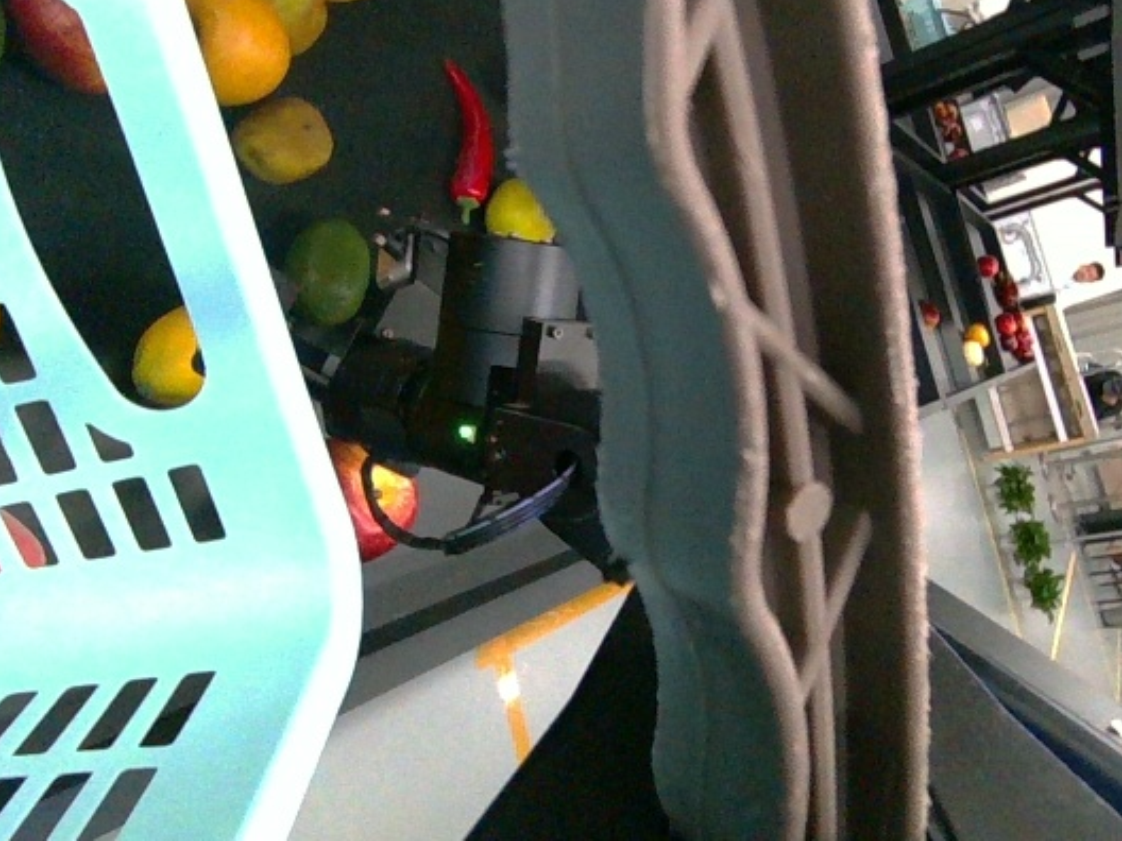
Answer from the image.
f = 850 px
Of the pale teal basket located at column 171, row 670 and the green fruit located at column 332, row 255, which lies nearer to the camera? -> pale teal basket
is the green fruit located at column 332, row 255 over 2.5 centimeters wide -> yes
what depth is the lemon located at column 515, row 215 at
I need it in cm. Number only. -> 74.0
